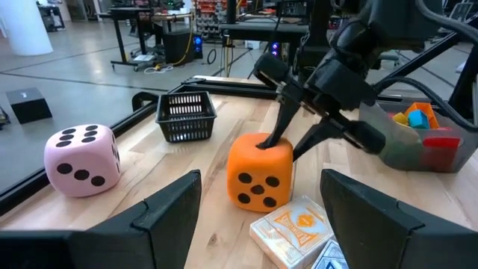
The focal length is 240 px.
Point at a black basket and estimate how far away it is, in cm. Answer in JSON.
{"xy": [190, 104], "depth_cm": 58.0}
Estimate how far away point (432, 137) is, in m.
0.363
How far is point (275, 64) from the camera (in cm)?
29.1
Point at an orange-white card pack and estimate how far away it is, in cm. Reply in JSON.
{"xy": [291, 234], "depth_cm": 26.7}
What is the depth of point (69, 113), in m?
2.679
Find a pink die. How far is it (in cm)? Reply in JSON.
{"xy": [82, 156], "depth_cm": 31.3}
